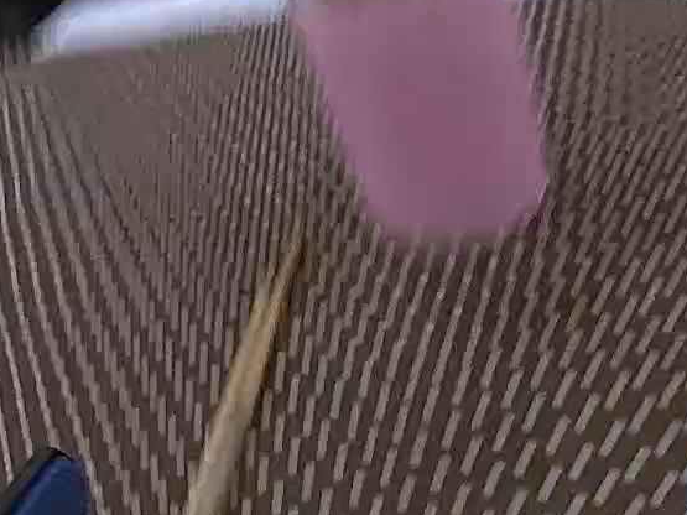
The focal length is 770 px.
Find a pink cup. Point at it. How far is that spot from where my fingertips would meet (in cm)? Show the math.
Where the fingertips would meet: at (396, 445), depth ≈ 12.9 cm
Pink cup: at (425, 71), depth ≈ 25.2 cm
Ahead = object depth - fingertip depth = 25.2 - 12.9 = 12.3 cm
Right of the fingertips ≈ 1.1 cm
Down from the fingertips ≈ -9.1 cm
Total distance = √(ahead² + right² + down²) = √(12.3² + 1.1² + (-9.1)²) = 15.3 cm
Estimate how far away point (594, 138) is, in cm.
32.5
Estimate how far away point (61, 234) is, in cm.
37.8
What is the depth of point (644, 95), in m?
0.337
